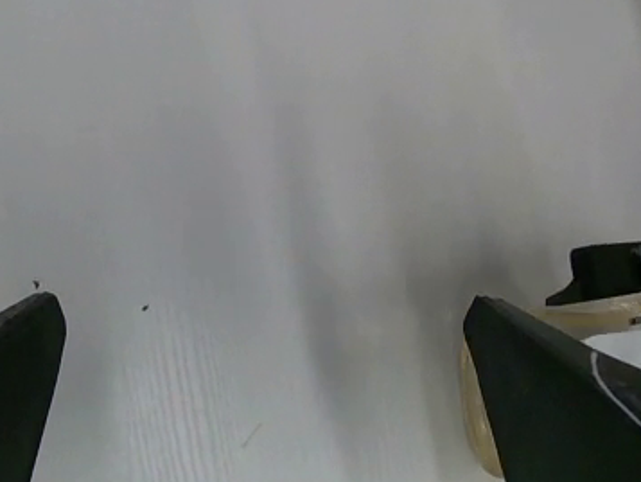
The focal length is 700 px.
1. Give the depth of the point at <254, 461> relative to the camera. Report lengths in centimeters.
34.2
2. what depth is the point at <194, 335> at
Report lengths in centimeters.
34.0
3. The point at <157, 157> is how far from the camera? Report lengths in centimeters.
34.7
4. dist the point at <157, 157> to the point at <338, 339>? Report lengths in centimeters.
13.3
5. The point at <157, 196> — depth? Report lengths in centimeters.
34.4
